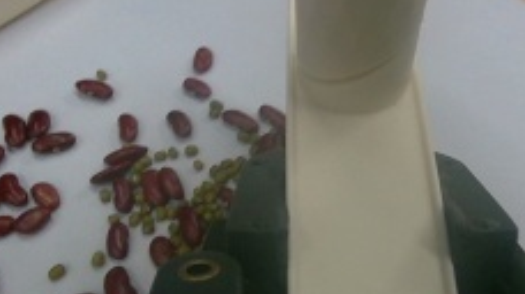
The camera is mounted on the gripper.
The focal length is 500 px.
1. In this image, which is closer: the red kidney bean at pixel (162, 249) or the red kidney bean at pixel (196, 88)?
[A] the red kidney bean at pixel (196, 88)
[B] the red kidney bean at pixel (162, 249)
[B] the red kidney bean at pixel (162, 249)
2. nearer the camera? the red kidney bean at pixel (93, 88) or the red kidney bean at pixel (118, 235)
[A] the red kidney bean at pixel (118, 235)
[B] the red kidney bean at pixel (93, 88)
[A] the red kidney bean at pixel (118, 235)
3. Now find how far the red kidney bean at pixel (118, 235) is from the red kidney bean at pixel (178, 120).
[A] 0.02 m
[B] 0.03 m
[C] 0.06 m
[C] 0.06 m
